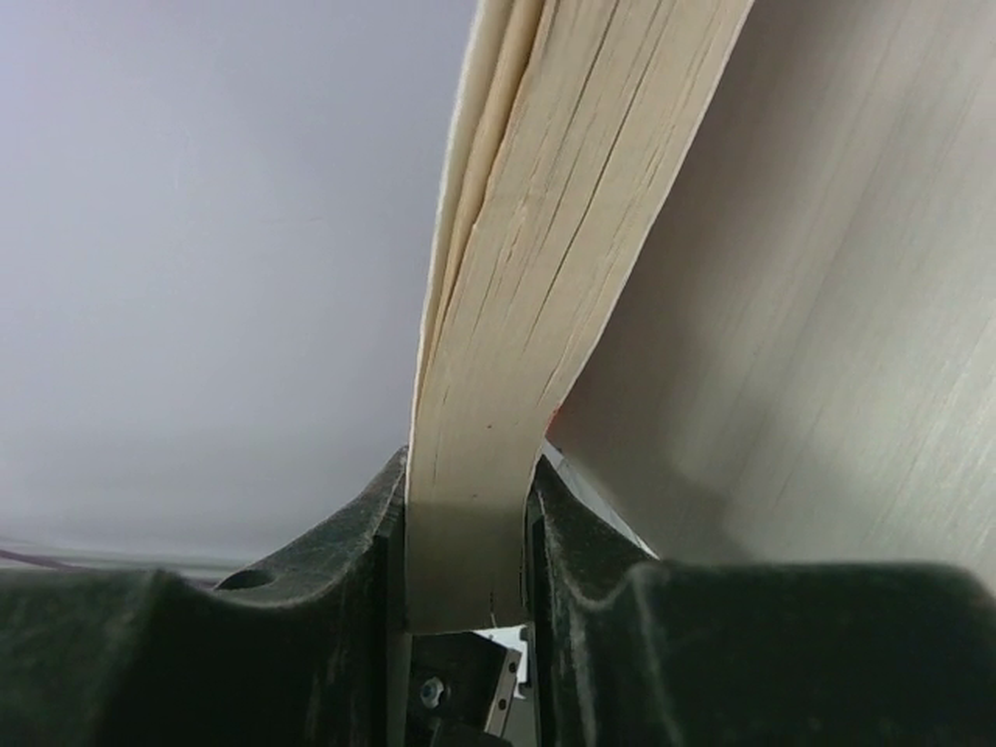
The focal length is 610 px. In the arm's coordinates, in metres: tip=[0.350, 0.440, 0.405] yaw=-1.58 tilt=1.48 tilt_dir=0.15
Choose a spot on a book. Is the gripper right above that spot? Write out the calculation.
Book: at (582, 100)
Spot straight below the gripper: (599, 481)
Error right in the picture ≈ 0.082 m (measured in the arm's xy plane; from this camera angle, the point appears left of the landing spot)
Error up in the picture ≈ 0.020 m
Picture right, in the arm's axes = (cos(yaw), sin(yaw)) = (cos(-1.58), sin(-1.58)) = (-0.009, -1.000)
Picture up, in the arm's axes = (-sin(yaw), cos(yaw)) = (1.000, -0.009)
Move = error right × picture right + error up × picture up = 0.082 × (-0.009, -1.000) + 0.020 × (1.000, -0.009) = (0.019, -0.082) m
Goal = tip + move = (0.350, 0.440) + (0.019, -0.082) = (0.369, 0.358) m
Distance to move = √(0.019² + (-0.082)²) = 0.084 m
Lined up (within 0.02 m)? 0.084 ≥ 0.02, so no
